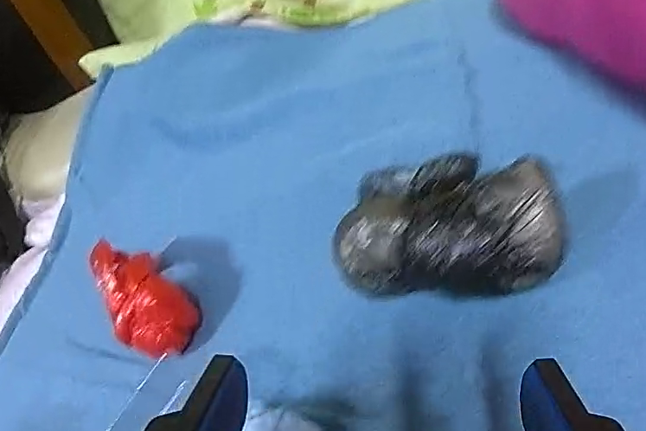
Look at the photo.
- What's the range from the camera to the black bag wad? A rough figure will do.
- Close to 0.23 meters.
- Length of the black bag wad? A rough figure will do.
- Probably 0.11 meters.
